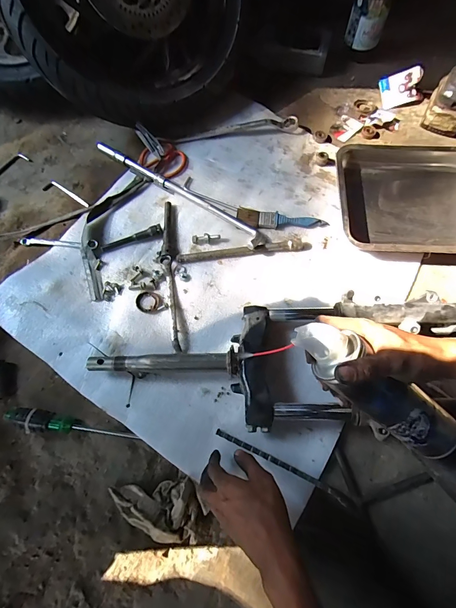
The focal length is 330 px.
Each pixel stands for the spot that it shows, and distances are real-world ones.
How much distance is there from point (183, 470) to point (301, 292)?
366 mm

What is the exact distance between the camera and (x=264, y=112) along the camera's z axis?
30.99 inches

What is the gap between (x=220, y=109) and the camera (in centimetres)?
75.2

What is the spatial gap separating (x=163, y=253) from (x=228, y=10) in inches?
21.17

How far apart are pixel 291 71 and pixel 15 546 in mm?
1108

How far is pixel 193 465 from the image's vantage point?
0.518m

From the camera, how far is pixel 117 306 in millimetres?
627

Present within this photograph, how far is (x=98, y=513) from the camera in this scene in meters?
0.500

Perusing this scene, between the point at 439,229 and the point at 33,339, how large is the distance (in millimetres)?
802

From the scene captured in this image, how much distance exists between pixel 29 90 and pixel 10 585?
0.921 m

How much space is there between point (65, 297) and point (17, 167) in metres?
0.357

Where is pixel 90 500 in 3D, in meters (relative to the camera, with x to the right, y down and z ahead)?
(-0.213, 0.304, 0.507)

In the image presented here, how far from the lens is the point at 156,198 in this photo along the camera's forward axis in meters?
0.709

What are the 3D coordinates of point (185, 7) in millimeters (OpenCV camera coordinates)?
(-85, -595, 658)

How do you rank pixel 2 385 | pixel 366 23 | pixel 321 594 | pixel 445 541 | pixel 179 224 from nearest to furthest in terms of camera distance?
pixel 321 594 < pixel 445 541 < pixel 2 385 < pixel 179 224 < pixel 366 23

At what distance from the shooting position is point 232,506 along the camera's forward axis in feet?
1.258

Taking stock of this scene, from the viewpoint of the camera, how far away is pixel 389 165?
0.704 meters

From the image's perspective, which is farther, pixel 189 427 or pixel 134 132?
pixel 134 132

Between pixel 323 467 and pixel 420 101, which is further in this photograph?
pixel 420 101

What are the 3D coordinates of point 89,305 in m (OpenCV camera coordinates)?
(-0.264, 0.002, 0.625)

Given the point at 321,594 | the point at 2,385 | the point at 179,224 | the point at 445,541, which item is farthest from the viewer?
the point at 179,224

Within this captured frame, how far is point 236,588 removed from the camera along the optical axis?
451 mm

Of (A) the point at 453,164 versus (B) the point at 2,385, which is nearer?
(B) the point at 2,385
